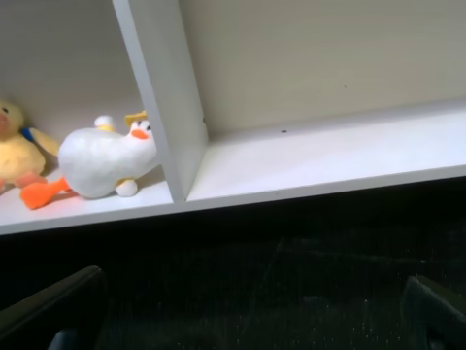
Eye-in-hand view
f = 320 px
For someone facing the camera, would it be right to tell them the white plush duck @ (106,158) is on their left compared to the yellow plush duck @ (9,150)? yes
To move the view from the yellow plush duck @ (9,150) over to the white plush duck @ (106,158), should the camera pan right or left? right
